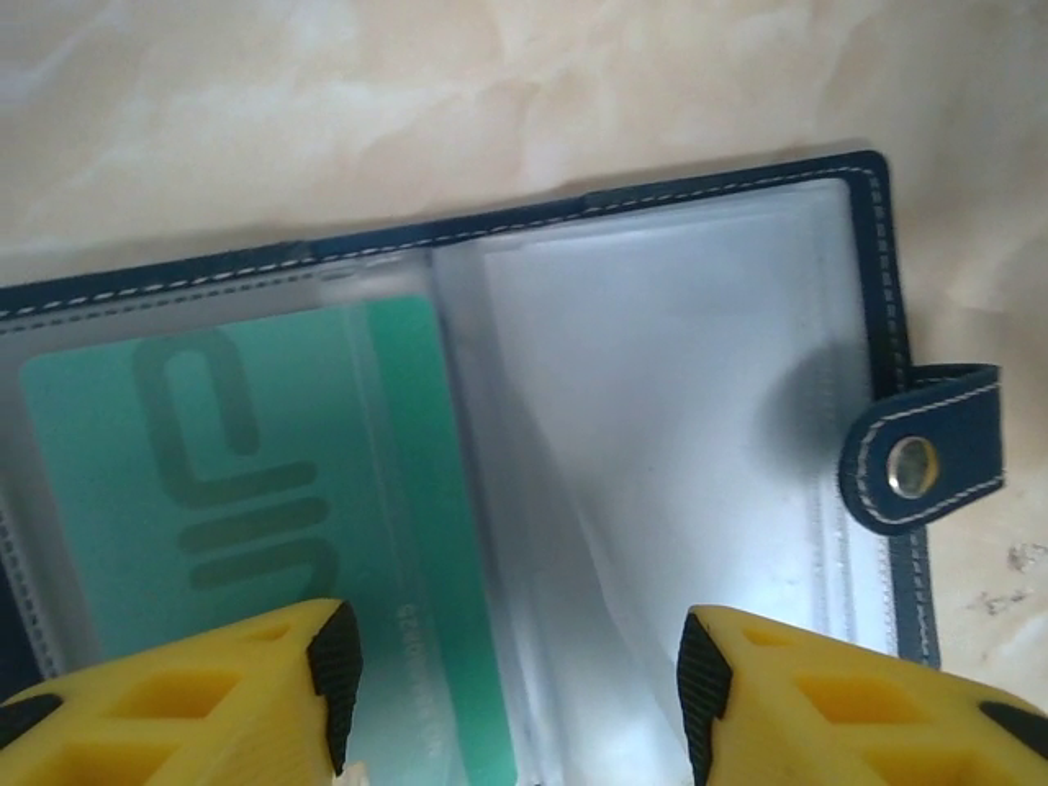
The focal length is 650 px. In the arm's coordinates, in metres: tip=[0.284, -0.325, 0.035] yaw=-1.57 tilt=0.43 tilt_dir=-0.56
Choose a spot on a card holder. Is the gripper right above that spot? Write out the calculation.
Card holder: at (657, 411)
Going straight down, the gripper lands at: (497, 594)
Offset right in the image: about 0.029 m
Offset up in the image: about 0.030 m
Image right, in the arm's axes = (cos(yaw), sin(yaw)) = (cos(-1.57), sin(-1.57)) = (0.001, -1.000)
Image up, in the arm's axes = (-sin(yaw), cos(yaw)) = (1.000, 0.001)
Move = offset right * image right + offset up * image up = 0.029 * (0.001, -1.000) + 0.030 * (1.000, 0.001) = (0.030, -0.029) m
Goal = tip + move = (0.284, -0.325) + (0.030, -0.029) = (0.314, -0.354) m
Distance to move = sqrt(0.030^2 + (-0.029)^2) = 0.042 m
Lined up (within 0.02 m)? 0.042 >= 0.02, so no
